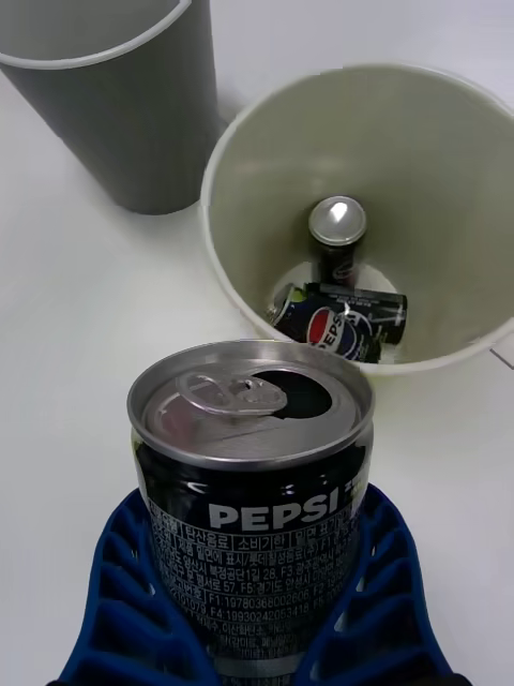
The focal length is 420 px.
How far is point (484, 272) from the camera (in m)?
0.32
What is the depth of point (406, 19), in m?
0.56
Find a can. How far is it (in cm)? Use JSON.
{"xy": [336, 229], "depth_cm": 37.0}
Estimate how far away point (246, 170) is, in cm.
30.2
